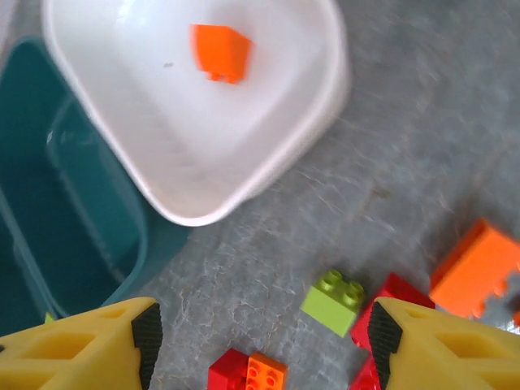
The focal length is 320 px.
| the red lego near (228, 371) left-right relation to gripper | left |
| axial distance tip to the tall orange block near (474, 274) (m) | 0.056 |
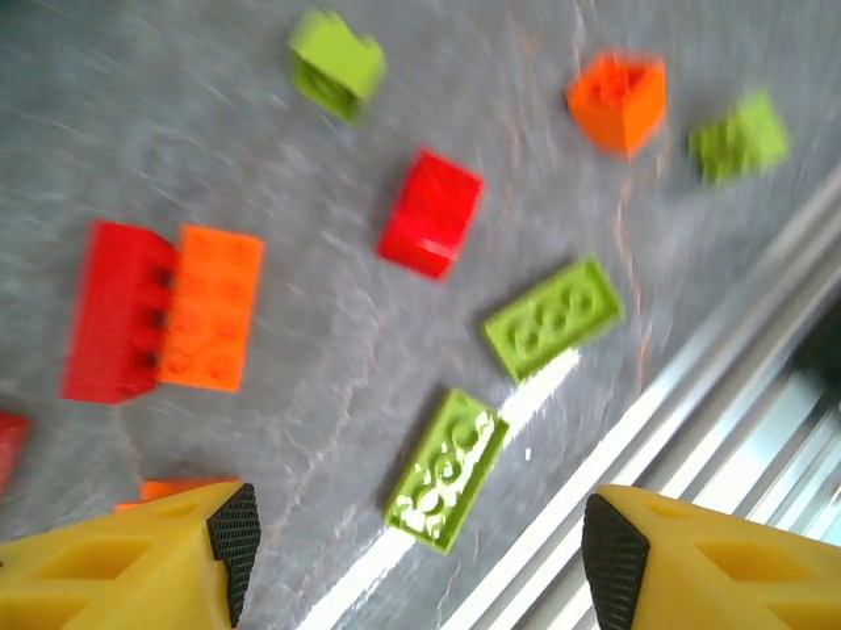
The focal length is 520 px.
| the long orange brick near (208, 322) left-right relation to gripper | left |
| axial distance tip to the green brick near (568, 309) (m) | 0.149 |
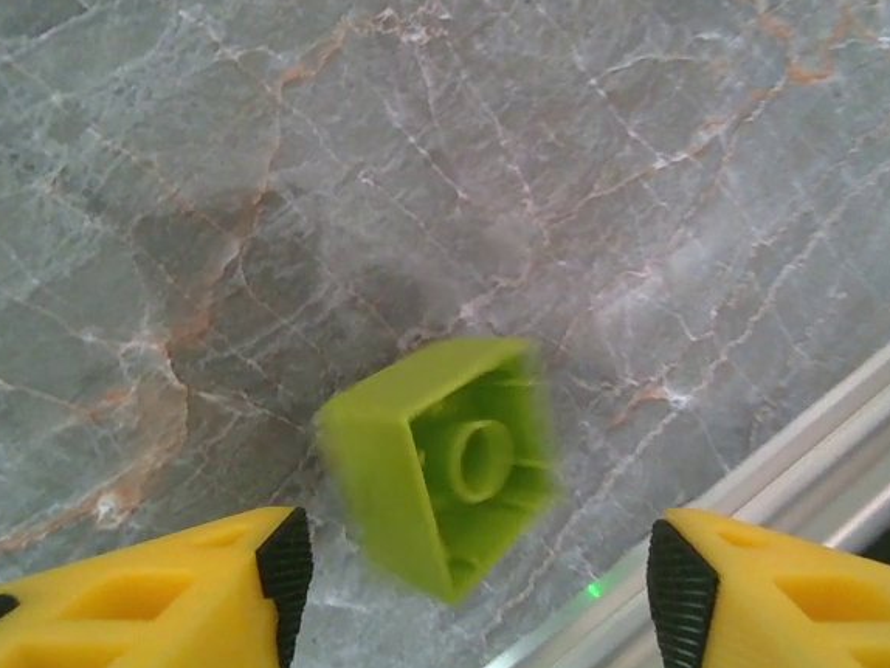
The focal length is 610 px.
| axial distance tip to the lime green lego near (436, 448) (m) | 0.013 |
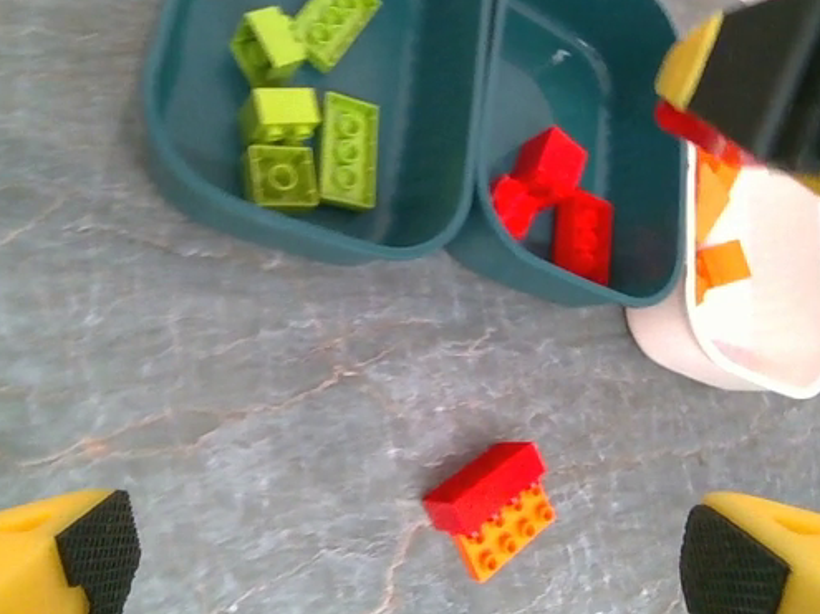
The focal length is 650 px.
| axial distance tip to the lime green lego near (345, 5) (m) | 0.355 |
